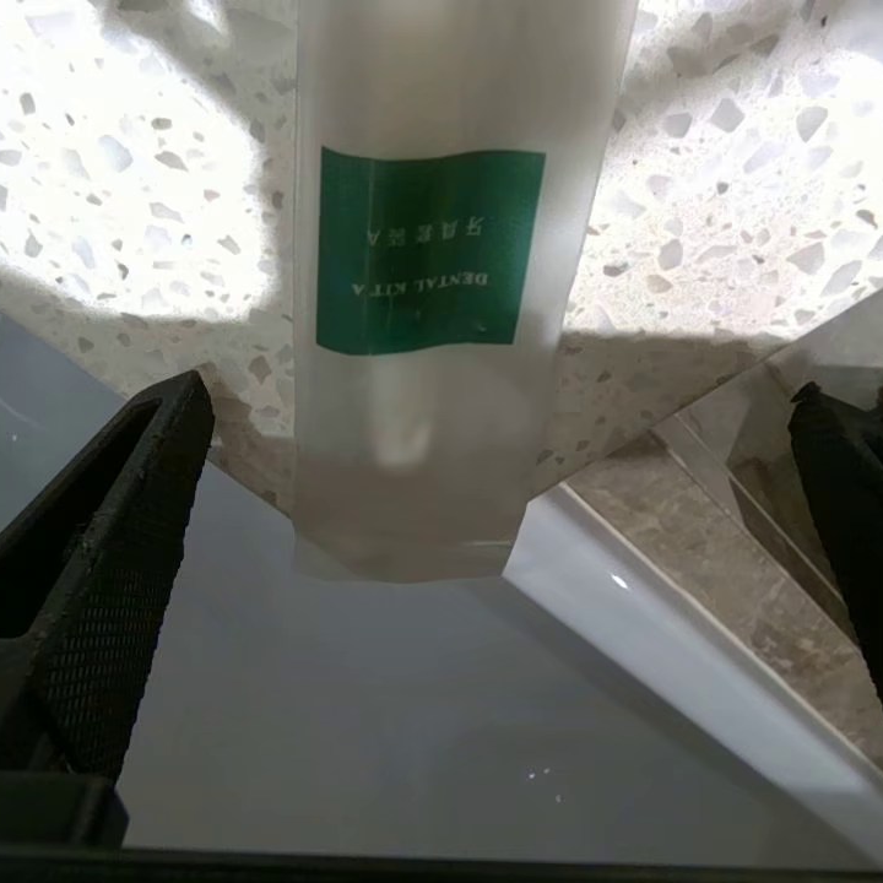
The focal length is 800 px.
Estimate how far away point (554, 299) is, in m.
0.114
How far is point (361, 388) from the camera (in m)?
0.122
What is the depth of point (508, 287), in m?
0.112
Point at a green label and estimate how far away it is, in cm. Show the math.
Pixel: (423, 218)
Opposite edges: (319, 251), (527, 254)
Size in the image = √((527 - 319)² + (254 - 251)²) = 208 px
Real size ≈ 2.8 cm
Distance = focal length × real size / size in the image = 800 × 2.8 / 208 = 10.8 cm
